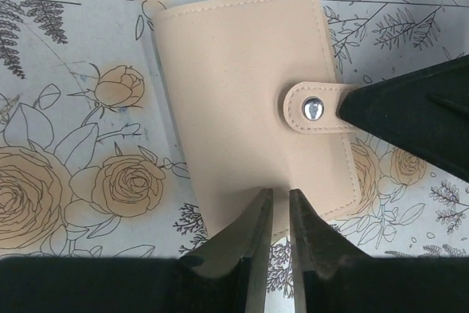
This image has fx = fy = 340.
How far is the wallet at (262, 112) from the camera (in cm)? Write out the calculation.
True size ≈ 7.7 cm
Endpoints: (178, 137), (350, 88)
Size in pixels = √((350 - 178)² + (137 - 88)²) = 179 px
Distance = focal length · true size / size in pixels = 340 · 7.7 / 179 = 14.6 cm
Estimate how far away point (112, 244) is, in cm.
13.9
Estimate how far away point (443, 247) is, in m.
0.209
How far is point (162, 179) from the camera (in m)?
0.145
